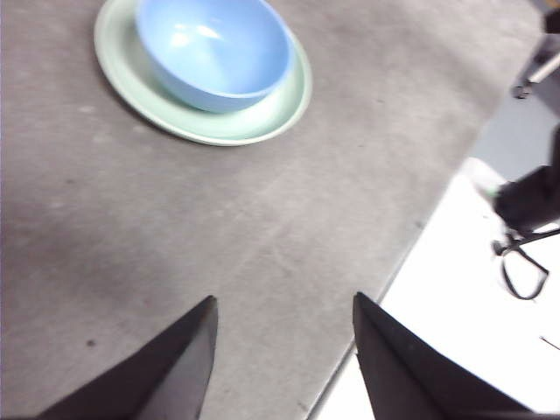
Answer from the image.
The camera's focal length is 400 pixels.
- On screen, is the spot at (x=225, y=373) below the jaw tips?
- Yep
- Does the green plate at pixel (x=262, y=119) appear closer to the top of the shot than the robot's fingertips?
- Yep
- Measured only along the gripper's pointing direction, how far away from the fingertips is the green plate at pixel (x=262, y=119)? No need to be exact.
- 30 cm
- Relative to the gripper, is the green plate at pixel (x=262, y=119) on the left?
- Yep
